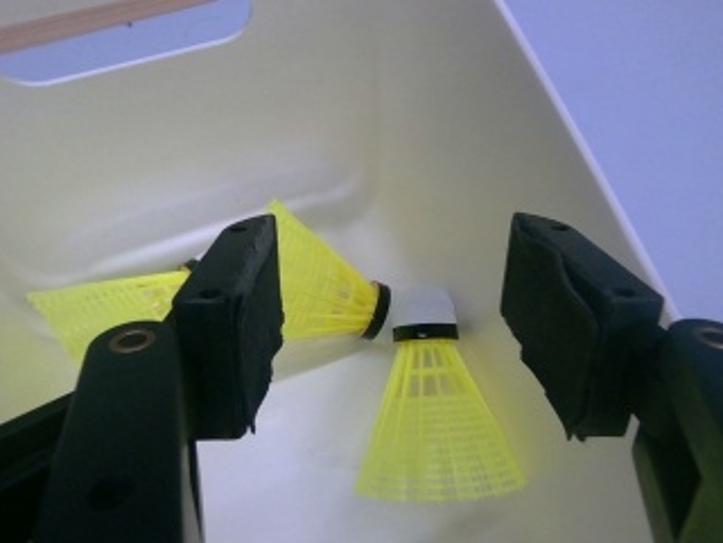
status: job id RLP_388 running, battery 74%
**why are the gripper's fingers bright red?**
They aren't red, the gripper's fingers are black.

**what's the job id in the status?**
The job id is RLP_388.

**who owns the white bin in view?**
Can't tell who owns the bin from a photo.

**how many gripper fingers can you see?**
two fingers

**Distance of the yellow shuttlecock seen at (x=434, y=408) relative to the point at (x=663, y=211)? Reply in plain English.**
I get 194mm.

**what depth is the point at (x=658, y=213) at
Reply in plain English.**
Its depth is about 276mm.

